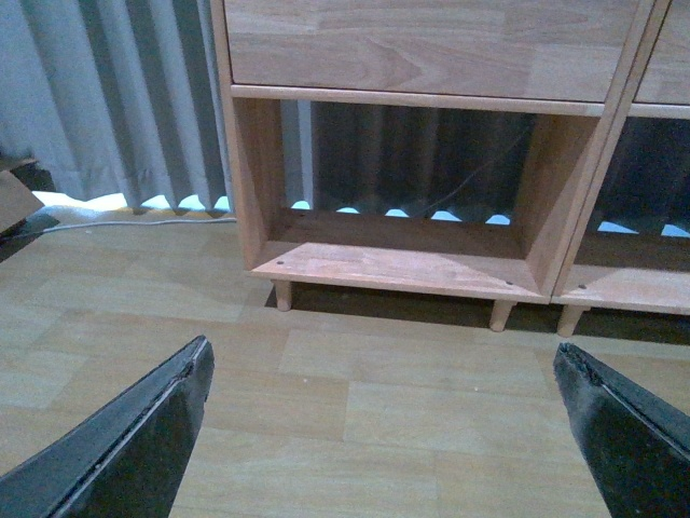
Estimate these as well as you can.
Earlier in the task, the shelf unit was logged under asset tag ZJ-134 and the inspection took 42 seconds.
In this picture, how far from the camera is the short round legs seen at (x=283, y=295)? (in cm) Answer in a sentence.
The photo places the short round legs seen at (x=283, y=295) at a depth of 91.9 cm.

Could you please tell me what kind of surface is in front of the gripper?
A pale wood-look floor

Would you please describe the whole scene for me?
A light wooden cabinet with an empty open lower compartment stands on short legs on a pale wood-look floor, with part of a similar unit beside it on the right. Grey-blue curtains hang behind it, with bright light showing along their lower edge, and a thin cable runs along the floor on the left. Two dark gripper fingers reach in from the lower corners.

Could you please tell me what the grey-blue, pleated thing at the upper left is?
It is a hanging curtain.

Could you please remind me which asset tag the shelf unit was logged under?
The shelf unit was logged under asset tag ZJ-134.

